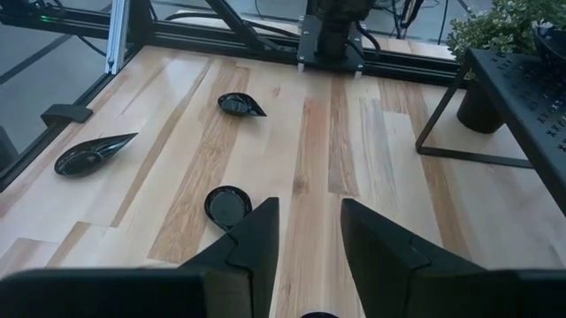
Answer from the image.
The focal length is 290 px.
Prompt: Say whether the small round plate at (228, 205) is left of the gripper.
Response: yes

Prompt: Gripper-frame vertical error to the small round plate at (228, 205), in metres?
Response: down 0.103 m

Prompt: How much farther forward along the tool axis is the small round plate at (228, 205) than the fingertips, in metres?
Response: around 0.186 m

